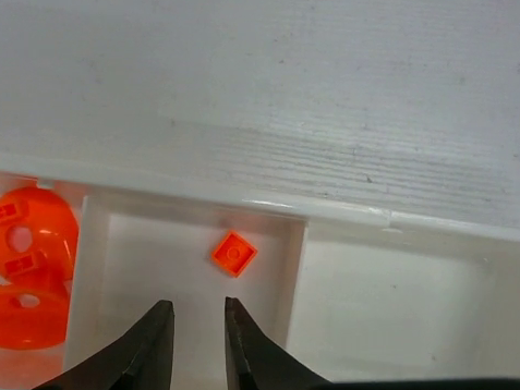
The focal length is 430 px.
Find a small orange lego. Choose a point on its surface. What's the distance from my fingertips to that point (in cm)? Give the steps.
Where the fingertips would meet: pixel (198, 308), depth ≈ 14.9 cm
Small orange lego: pixel (234, 254), depth ≈ 19.5 cm
Forward = object depth − fingertip depth = 19.5 − 14.9 = 4.6 cm
Right of the fingertips ≈ 1.5 cm
Down from the fingertips ≈ -1.8 cm
Straight-line distance = √(forward² + right² + down²) = √(4.6² + 1.5² + (-1.8)²) = 5.2 cm
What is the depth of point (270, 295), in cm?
20.2
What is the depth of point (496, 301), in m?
0.201
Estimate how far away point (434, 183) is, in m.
0.200
